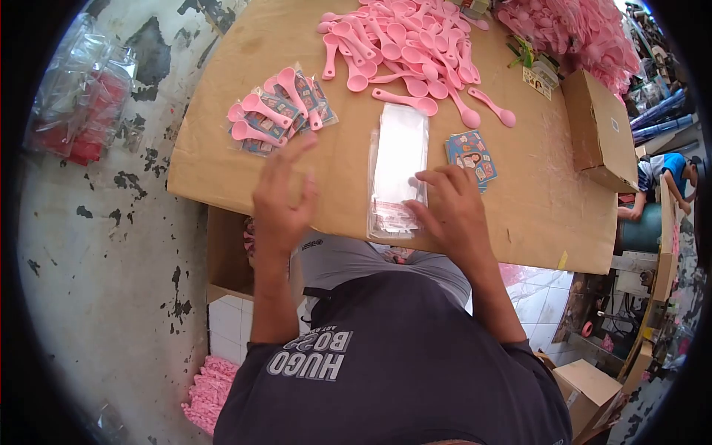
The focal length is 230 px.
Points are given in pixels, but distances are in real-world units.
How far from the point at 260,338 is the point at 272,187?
0.935 feet

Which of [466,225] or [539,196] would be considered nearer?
[466,225]

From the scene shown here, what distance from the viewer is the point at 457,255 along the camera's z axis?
28.4 cm

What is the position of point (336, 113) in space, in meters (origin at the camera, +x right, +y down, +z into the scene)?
(-0.047, -0.178, 0.361)

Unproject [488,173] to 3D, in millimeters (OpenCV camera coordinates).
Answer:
(209, -74, 342)

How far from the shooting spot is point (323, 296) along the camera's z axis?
0.512 m

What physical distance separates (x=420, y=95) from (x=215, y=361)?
6.751 ft

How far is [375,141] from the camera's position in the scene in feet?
1.143

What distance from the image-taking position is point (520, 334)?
303 mm

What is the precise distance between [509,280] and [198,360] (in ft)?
6.697

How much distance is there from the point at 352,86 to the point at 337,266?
0.409 meters

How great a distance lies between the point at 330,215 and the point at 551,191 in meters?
0.443

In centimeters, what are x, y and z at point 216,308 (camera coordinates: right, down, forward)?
(-109.1, 67.4, 131.6)

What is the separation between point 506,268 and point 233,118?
2.674ft

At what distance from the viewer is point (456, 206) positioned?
0.872 ft

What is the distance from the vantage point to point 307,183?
27.2 cm

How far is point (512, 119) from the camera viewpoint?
34.9cm

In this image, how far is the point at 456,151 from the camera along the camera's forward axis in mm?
344

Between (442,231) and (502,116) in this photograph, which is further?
(502,116)

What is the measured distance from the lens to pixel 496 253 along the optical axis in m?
0.353
